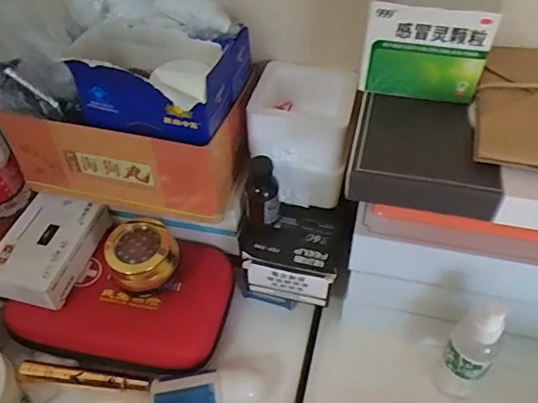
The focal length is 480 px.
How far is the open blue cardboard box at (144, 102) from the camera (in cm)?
39.9
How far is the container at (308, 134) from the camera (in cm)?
46.5
